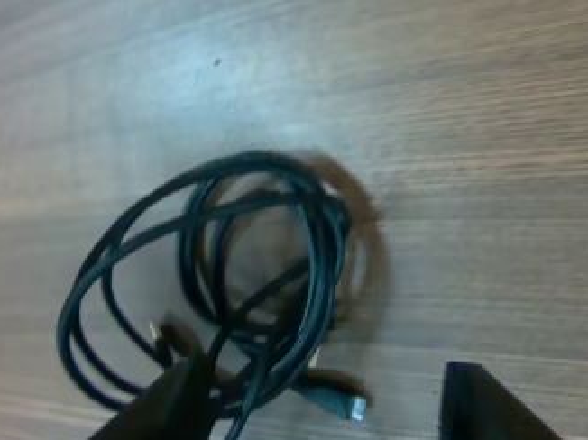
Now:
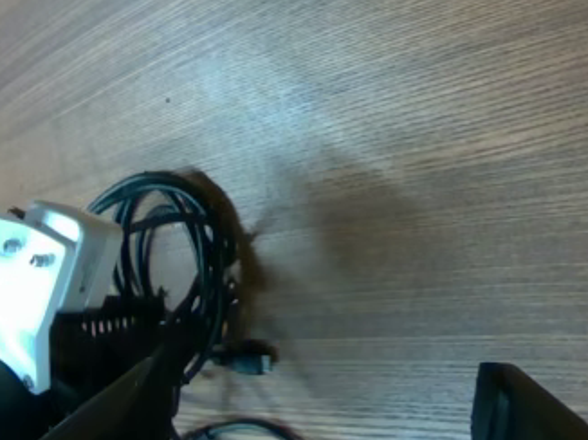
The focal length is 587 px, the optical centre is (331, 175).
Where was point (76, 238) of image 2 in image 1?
moved
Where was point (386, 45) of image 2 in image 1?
[495, 36]
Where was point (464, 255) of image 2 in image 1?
[551, 270]
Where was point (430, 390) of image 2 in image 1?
hidden
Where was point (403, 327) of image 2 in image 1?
[465, 340]
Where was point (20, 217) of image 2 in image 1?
moved
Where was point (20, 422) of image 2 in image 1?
moved
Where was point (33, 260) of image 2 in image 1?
moved
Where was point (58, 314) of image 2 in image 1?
moved
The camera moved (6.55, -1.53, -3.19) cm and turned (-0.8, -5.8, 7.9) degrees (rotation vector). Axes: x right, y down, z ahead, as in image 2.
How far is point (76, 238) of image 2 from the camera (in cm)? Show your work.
In image 1: it moved, so can't triangulate
Estimated depth: about 24.1 cm
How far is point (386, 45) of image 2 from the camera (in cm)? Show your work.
In image 1: (495, 36)
Lens distortion: small
Without the rotation = (495, 36) rotated by (0.8, 5.8, -7.9) degrees = (539, -4)
Shift in x = 539 - 386 = 153 px
Pixels from centre = 539 - 331 = 208 px
Depth = (focal length * move right - pixels from centre * move ahead) / shift = (587 * 6.55 - 208 * (-3.19)) / 153 = (3844.85 - (-663.52)) / 153 = 4508.37 / 153 = 29.5 cm
